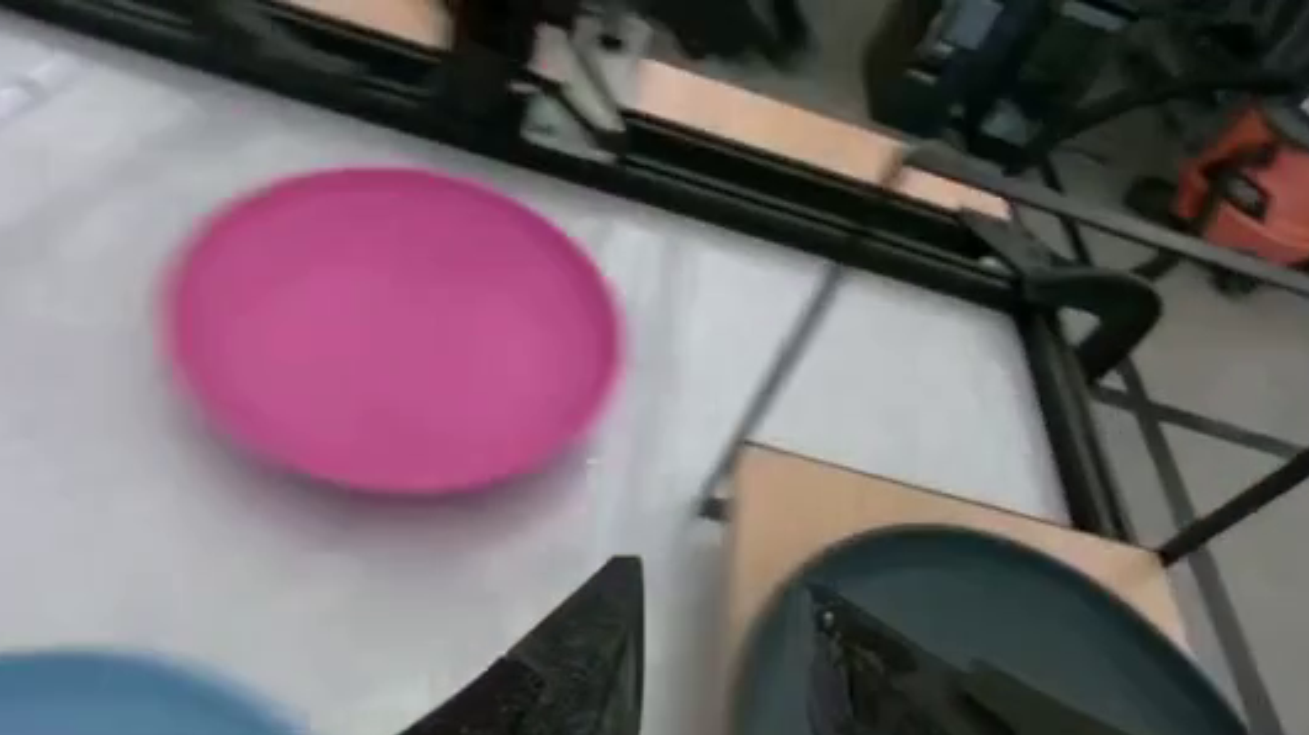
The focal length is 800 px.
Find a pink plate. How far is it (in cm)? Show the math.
Position in the image: (393, 324)
Endpoints: (166, 331), (619, 331)
Span in the image = 619 - 166 = 453 px
True span: about 18.4 cm
Distance from the camera = focal length * true span / span in the image = 800 * 18.4 / 453 = 32.5 cm
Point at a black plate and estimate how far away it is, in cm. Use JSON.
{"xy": [1002, 607], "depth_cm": 27.9}
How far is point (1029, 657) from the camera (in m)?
0.275
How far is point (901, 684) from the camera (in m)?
0.070
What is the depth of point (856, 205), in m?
0.482
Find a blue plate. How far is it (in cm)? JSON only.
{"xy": [70, 701], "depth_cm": 20.9}
